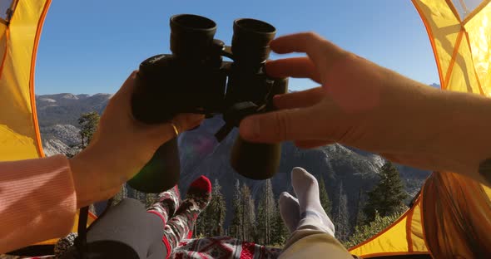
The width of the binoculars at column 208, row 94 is 195 millimeters.
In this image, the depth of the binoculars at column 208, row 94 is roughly 469 millimeters.
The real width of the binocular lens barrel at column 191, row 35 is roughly 48 millimeters.
